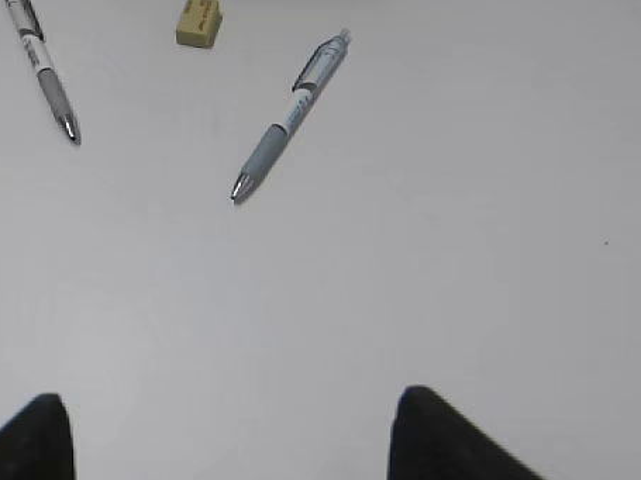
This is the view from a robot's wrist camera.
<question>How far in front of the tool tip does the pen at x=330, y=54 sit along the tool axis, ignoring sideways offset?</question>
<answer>34.9 cm.</answer>
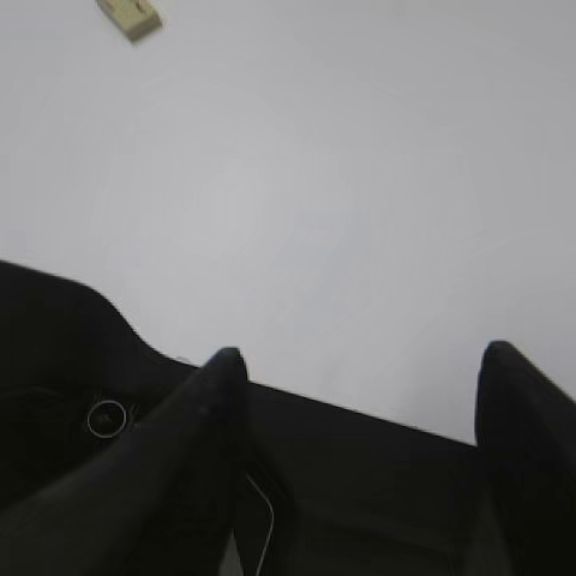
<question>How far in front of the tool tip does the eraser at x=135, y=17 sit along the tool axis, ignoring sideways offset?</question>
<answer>25.3 cm.</answer>
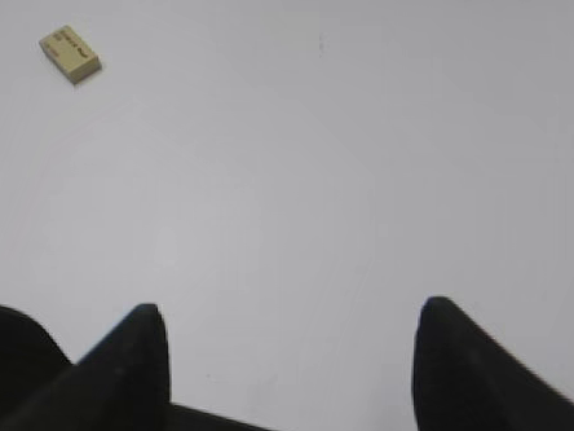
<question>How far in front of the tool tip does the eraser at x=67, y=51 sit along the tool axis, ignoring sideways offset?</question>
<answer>28.9 cm.</answer>
